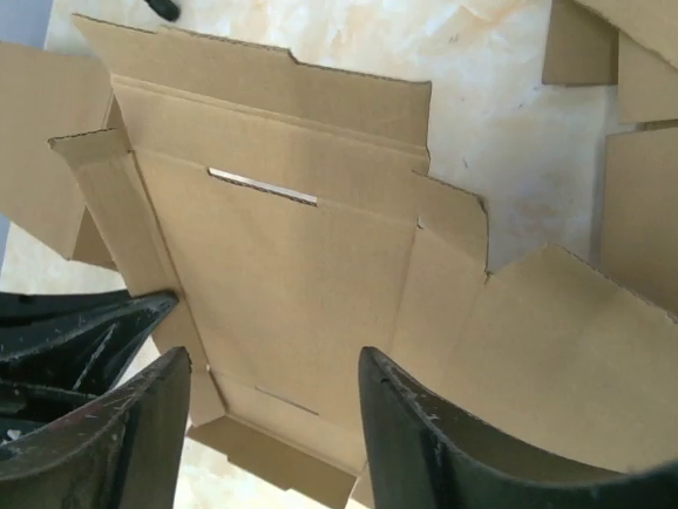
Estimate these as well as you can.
**Which way is the plain brown corrugated paper box at (330, 270) from the fingertips, left or right, and how far?**
right 23 mm

**How far past the fingertips, in the pointing direction, is the plain brown corrugated paper box at (330, 270)?**
70 mm

